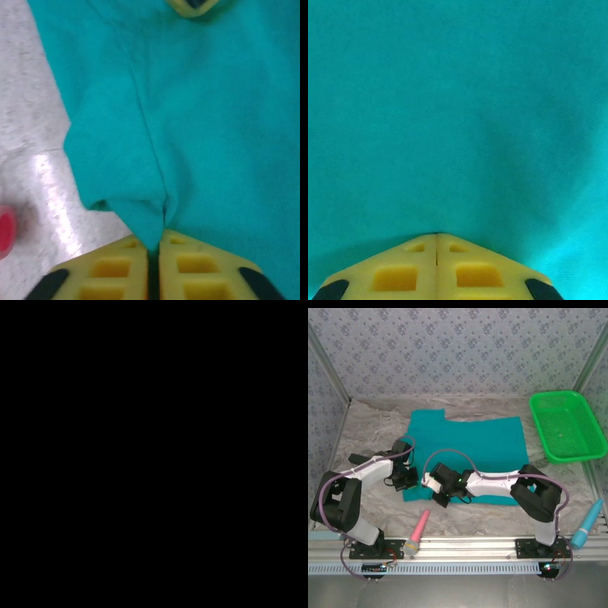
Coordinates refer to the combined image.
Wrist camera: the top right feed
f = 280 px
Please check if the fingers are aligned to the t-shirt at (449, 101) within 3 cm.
Nope
